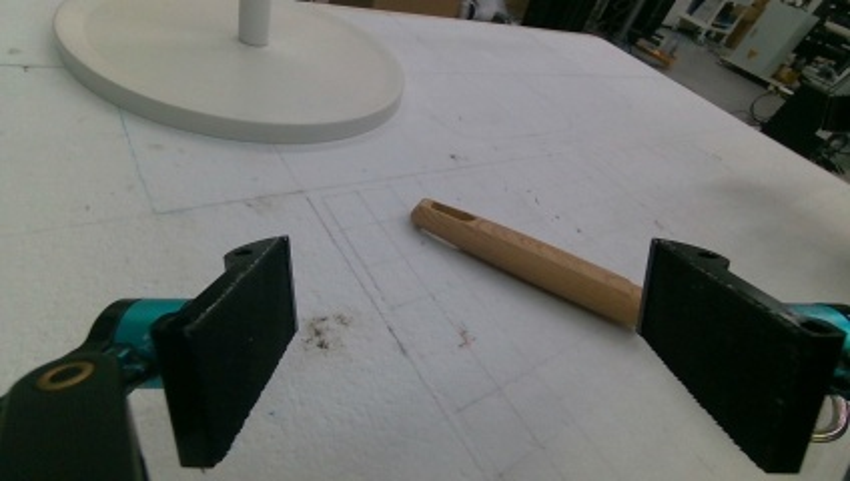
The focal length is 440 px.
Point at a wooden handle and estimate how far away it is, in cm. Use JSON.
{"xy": [520, 255], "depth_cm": 20.9}
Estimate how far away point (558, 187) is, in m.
0.301
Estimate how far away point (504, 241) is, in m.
0.211
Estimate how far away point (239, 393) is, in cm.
7.3
